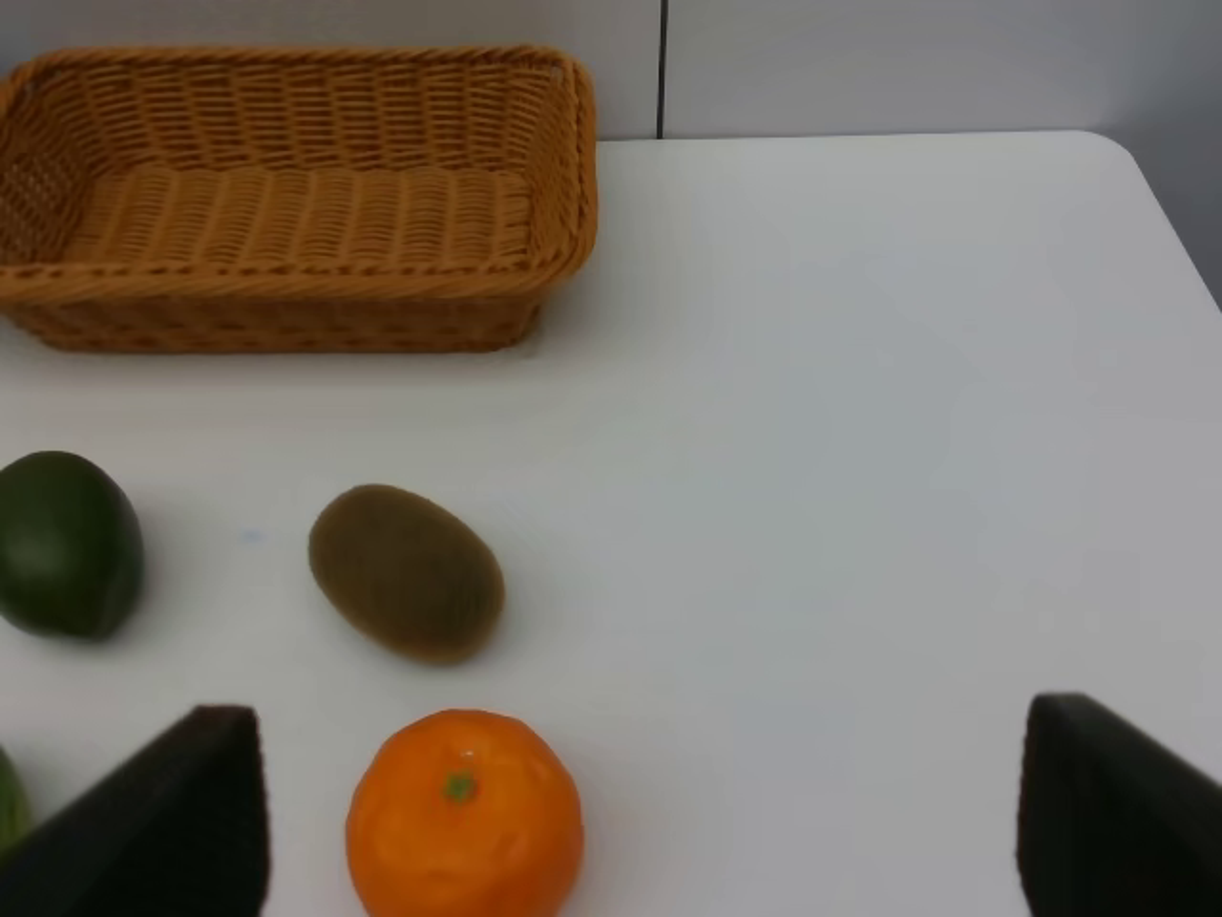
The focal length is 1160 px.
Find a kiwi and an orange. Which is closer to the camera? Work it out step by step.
Kiwi: at (405, 570), depth ≈ 41.5 cm
Orange: at (466, 818), depth ≈ 33.7 cm
Comparison: 33.7 < 41.5
Answer: orange
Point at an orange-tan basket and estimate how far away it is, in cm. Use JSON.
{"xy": [287, 211], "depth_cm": 61.7}
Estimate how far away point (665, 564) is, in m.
0.463
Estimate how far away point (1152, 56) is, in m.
0.636
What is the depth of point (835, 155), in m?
0.656
